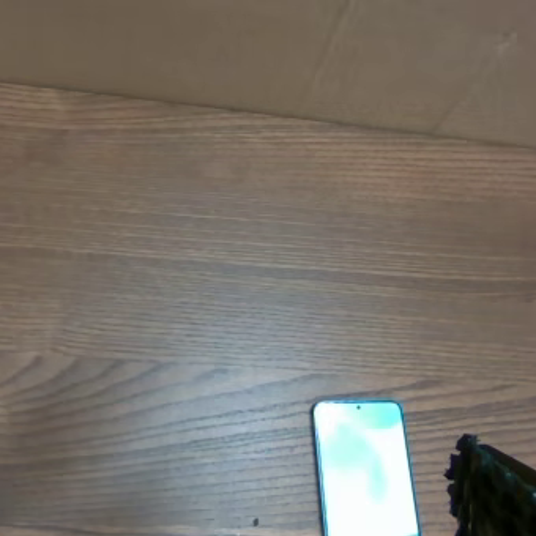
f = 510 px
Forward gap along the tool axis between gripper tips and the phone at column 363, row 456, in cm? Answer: 23.2 cm.
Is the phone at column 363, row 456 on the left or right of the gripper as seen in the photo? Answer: Right.
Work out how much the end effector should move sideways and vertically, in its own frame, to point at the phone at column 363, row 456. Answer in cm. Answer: 11.6 cm right, then 22.6 cm down.
